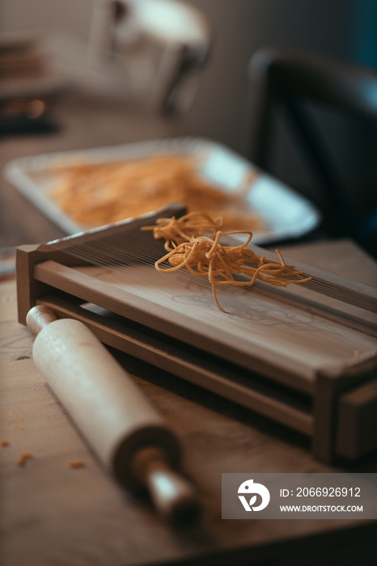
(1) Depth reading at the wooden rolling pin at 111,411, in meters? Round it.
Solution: 1.13 metres
